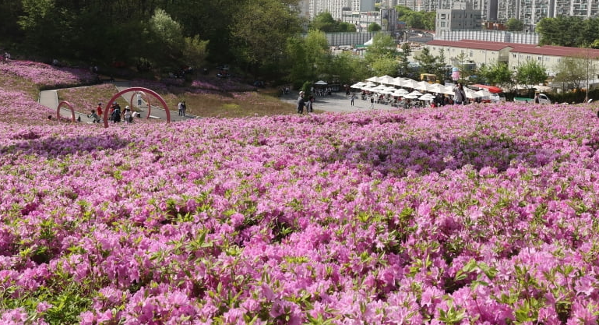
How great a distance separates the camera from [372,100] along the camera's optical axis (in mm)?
49101

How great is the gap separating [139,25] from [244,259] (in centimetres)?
4701

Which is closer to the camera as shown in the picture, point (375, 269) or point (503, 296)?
point (503, 296)

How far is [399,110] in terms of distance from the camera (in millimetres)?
16347

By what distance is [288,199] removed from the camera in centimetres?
617

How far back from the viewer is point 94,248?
507cm

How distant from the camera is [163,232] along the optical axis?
560 cm

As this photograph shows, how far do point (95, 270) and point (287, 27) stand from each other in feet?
186

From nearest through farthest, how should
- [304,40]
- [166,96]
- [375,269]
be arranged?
[375,269] → [166,96] → [304,40]

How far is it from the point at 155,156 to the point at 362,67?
5986cm

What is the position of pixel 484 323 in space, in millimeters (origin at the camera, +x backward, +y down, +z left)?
(-3586, 1020, -1173)

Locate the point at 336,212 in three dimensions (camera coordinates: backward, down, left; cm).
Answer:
(-566, 50, -38)

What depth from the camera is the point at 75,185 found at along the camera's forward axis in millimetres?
7766

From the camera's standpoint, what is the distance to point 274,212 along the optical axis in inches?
232

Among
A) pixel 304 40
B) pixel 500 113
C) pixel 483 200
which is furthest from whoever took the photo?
pixel 304 40

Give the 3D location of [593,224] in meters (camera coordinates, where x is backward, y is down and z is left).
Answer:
(-5.18, 0.57, -2.75)

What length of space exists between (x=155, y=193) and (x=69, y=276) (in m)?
2.05

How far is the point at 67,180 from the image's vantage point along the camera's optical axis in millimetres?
8085

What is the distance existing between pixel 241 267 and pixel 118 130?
9.69m

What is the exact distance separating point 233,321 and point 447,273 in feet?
5.92

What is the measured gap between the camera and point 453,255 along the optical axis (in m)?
4.92

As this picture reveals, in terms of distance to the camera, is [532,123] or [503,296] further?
[532,123]

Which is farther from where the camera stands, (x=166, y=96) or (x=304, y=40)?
(x=304, y=40)
